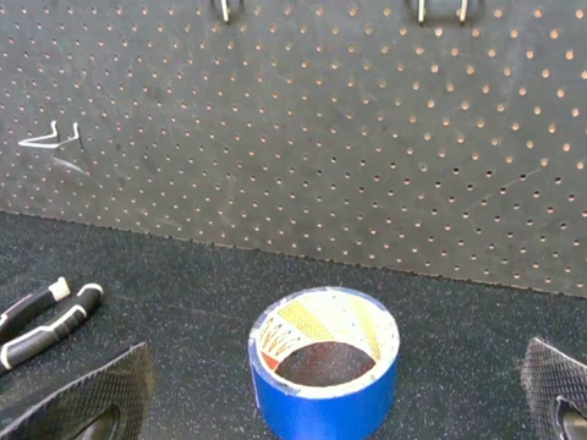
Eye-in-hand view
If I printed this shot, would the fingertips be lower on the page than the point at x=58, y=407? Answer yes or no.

no

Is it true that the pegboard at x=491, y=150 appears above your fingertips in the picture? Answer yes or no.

yes

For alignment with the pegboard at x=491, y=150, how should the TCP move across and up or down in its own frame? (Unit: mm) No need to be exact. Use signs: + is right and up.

115, -24

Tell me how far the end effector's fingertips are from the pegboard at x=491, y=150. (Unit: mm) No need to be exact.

259

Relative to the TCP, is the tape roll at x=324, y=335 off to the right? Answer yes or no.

no

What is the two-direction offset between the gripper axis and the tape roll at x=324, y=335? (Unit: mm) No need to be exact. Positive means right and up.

-13, -140

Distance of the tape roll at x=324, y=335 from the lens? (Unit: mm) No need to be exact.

297

